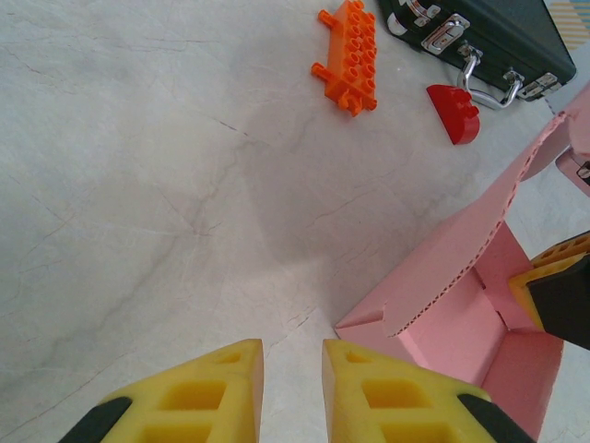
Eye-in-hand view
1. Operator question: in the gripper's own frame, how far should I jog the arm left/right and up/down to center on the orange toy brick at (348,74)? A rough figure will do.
Right by 4 centimetres, then up by 5 centimetres
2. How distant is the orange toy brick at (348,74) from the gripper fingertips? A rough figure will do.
About 21 centimetres
